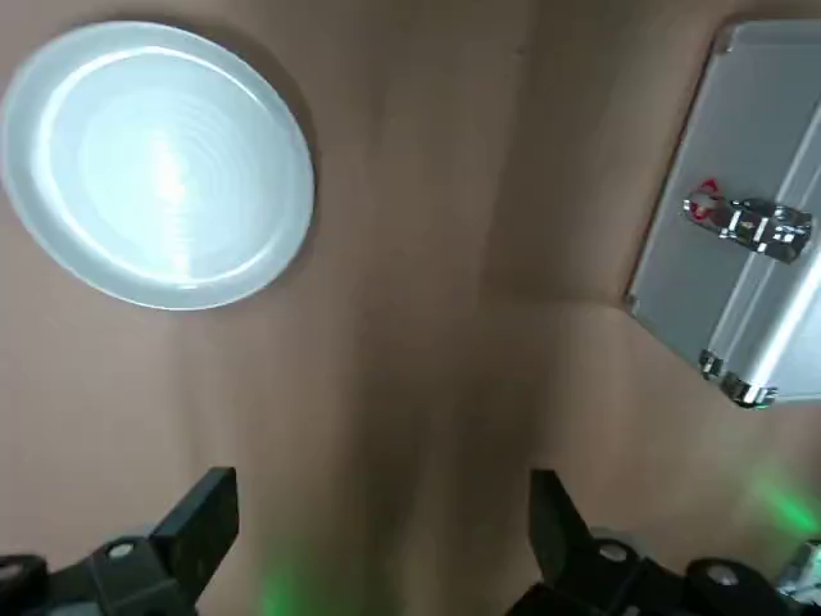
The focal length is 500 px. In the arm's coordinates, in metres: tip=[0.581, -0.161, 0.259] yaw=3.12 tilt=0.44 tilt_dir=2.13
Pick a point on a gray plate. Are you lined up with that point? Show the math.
Gray plate: pixel (157, 163)
Going straight down, the gripper lands at: (322, 227)
Error right in the image ≈ -0.104 m
Error up in the image ≈ 0.055 m
Image right, in the arm's axes = (cos(yaw), sin(yaw)) = (cos(3.12), sin(3.12)) = (-1.000, 0.022)
Image up, in the arm's axes = (-sin(yaw), cos(yaw)) = (-0.022, -1.000)
Move = error right × image right + error up × image up = -0.104 × (-1.000, 0.022) + 0.055 × (-0.022, -1.000) = (0.103, -0.057) m
Target = tip + move = (0.581, -0.161) + (0.103, -0.057) = (0.684, -0.218) m
Distance to move = √(0.103² + (-0.057)²) = 0.118 m
Lined up (within 0.02 m)? 0.118 ≥ 0.02, so no
